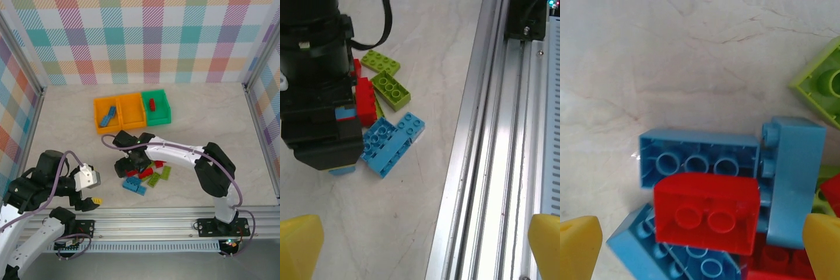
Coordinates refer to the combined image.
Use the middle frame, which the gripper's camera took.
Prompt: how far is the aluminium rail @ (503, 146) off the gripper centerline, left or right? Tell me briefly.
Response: Best guess: 117 millimetres right.

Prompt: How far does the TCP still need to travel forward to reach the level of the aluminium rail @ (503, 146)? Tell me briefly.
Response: 230 millimetres from the fingertips.

